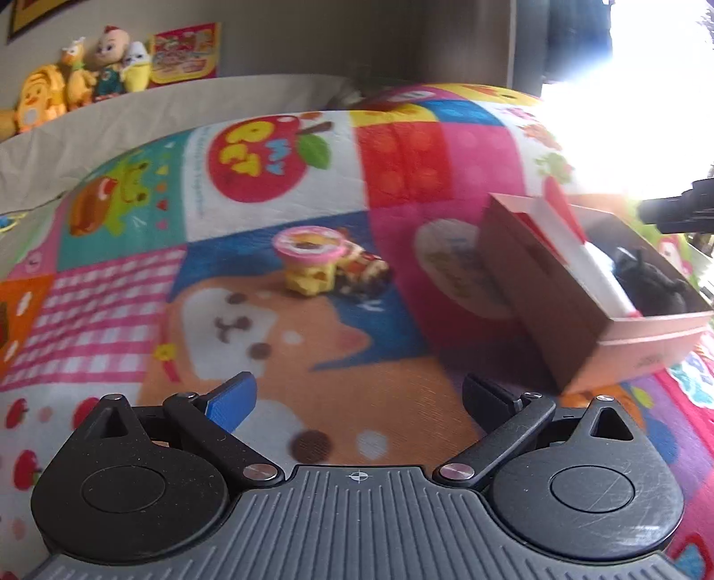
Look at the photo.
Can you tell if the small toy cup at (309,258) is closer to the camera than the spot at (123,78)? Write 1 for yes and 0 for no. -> 1
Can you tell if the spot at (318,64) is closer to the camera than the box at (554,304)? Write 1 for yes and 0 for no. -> 0
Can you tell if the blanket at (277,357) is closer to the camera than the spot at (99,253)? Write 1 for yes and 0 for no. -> 1
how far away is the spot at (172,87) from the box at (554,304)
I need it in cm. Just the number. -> 104.0
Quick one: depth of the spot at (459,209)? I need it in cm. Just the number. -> 35.5
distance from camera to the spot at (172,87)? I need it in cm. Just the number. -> 71.6
